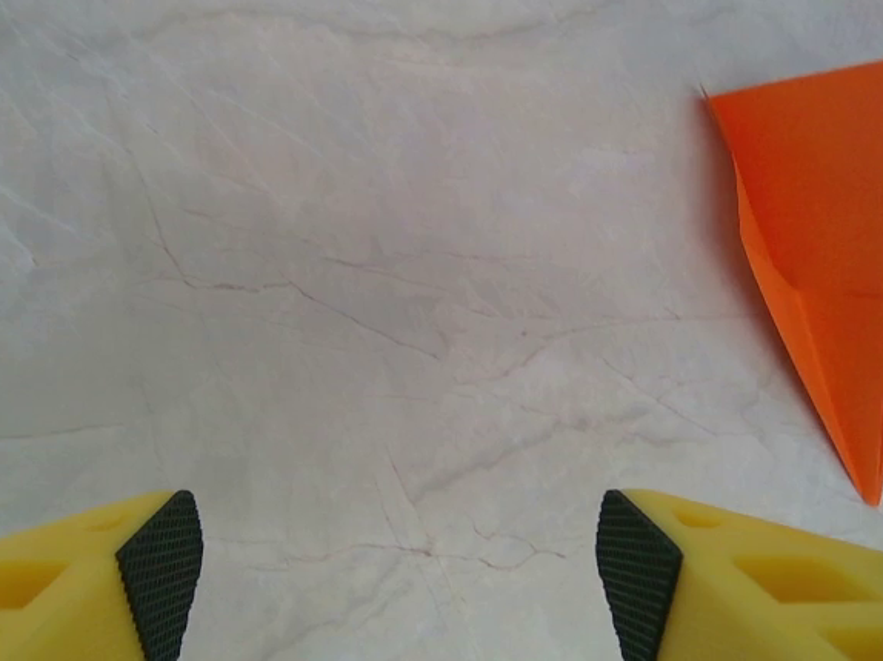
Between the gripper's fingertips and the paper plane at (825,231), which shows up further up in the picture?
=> In the picture, the paper plane at (825,231) appears further up.
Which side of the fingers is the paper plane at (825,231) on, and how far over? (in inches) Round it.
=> Estimate: 8 in to the right.
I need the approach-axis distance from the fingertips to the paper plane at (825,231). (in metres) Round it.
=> The paper plane at (825,231) is 0.18 m ahead.
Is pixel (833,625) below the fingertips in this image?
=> Yes.
